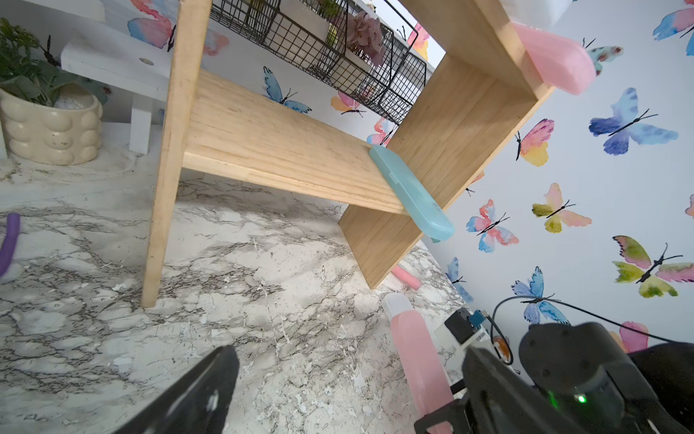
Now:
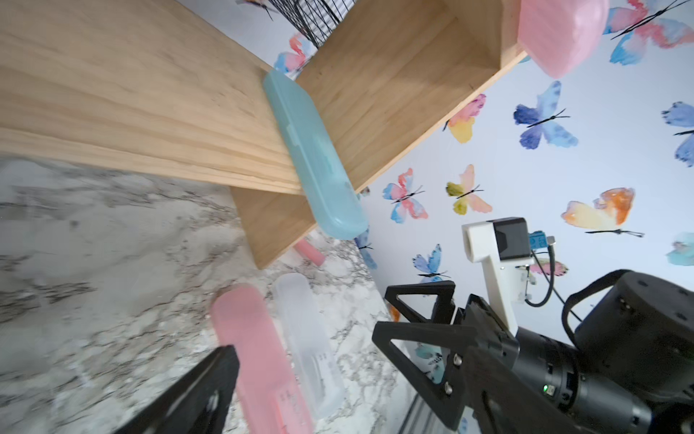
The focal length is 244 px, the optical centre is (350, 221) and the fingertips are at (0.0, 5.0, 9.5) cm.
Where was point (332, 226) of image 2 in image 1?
[431, 228]
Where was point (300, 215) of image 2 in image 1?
[399, 239]
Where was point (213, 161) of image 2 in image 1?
[359, 193]
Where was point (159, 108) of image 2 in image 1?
[333, 171]
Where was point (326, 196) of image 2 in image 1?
[422, 209]
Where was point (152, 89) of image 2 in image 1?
[329, 163]
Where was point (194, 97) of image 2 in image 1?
[344, 165]
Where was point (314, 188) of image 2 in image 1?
[413, 206]
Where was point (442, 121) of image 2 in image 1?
[506, 147]
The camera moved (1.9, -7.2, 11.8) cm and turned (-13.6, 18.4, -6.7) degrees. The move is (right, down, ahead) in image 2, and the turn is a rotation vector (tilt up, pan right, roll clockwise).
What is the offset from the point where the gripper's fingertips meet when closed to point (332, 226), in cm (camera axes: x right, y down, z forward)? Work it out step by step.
Match in image 1: (431, 228)
Lens distortion: small
With the camera's turn undone = (431, 228) rotated by (13.6, -18.4, 6.7) degrees = (352, 175)
Shift in y = 175 - 226 = -51 px
Pixels from centre = 175 - 221 = -46 px
Depth = (focal length · move down - pixels from centre · move ahead) / shift = (244 · (-7.2) - (-46) · 11.8) / (-51) = (-1756.8 - (-542.8)) / (-51) = -1214 / (-51) = 23.8 cm
Right of the camera = (x - centre x) · depth / focal length = (332 - 350) · 23.8 / 244 = -1.8 cm
Down from the camera = (y - centre y) · depth / focal length = (226 - 221) · 23.8 / 244 = 0.5 cm
Offset = (right, down, depth) - fingertips = (-1.8, 0.5, 23.8) - (0.0, 5.0, 9.5) = (-1.8, -4.5, 14.3) cm
Between the fingers? no
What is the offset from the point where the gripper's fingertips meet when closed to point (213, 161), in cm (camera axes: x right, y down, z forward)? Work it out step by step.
Match in image 1: (359, 193)
Lens distortion: small
With the camera's turn undone = (359, 193) rotated by (13.6, -18.4, 6.7) degrees = (284, 125)
Shift in x = 284 - 213 = 71 px
Pixels from centre = 284 - 350 = -66 px
Depth = (focal length · move right - pixels from centre · move ahead) / shift = (244 · 1.9 - (-66) · 11.8) / 71 = (463.6 - (-778.8)) / 71 = 1242.4 / 71 = 17.5 cm
Right of the camera ≈ -9.9 cm
Down from the camera ≈ -4.0 cm
Offset = (right, down, depth) - fingertips = (-9.9, -4.0, 17.5) - (0.0, 5.0, 9.5) = (-9.9, -9.0, 8.0) cm
Between the fingers? no
